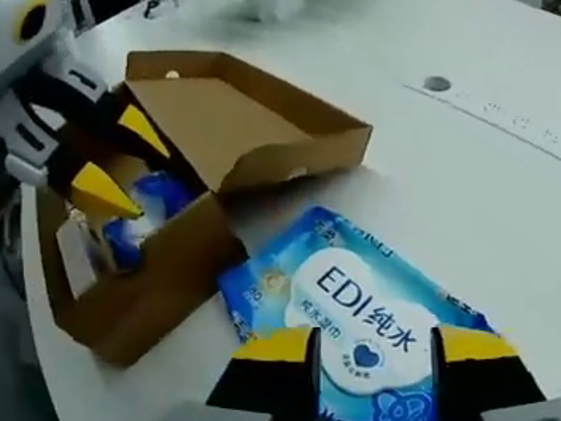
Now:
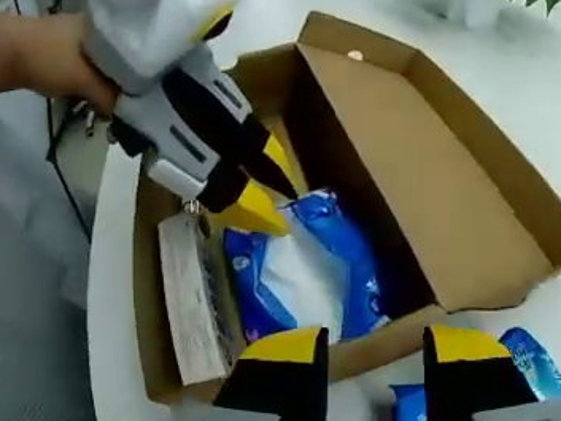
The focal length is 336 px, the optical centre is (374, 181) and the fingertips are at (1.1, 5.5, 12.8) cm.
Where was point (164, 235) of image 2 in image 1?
[61, 238]
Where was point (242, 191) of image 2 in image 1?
[78, 172]
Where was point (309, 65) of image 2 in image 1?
[134, 94]
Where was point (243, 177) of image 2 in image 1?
[81, 160]
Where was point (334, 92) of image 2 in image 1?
[153, 106]
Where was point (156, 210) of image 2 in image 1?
[53, 224]
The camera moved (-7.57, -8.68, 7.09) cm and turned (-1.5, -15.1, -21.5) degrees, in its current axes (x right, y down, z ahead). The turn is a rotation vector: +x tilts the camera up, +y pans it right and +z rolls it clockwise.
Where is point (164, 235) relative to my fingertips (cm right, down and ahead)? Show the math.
In image 1: (61, 238)
Lens distortion: too large to triangulate
Depth by eye ≈ 19.2 cm
Right of the camera ≈ -14.1 cm
Down from the camera ≈ 3.7 cm
From the fingertips = (right, down, depth) - fingertips = (-14.1, 3.7, 19.2) - (1.1, 5.5, 12.8) = (-15.2, -1.8, 6.4) cm
Is that point where the fingertips would close? no
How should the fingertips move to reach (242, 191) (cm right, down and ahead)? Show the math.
In image 1: (78, 172)
Lens distortion: too large to triangulate
Depth by eye ≈ 18.4 cm
Right of the camera ≈ -7.7 cm
Down from the camera ≈ 0.6 cm
From the fingertips = (right, down, depth) - fingertips = (-7.7, 0.6, 18.4) - (1.1, 5.5, 12.8) = (-8.8, -4.9, 5.6) cm
Is that point where the fingertips would close? no
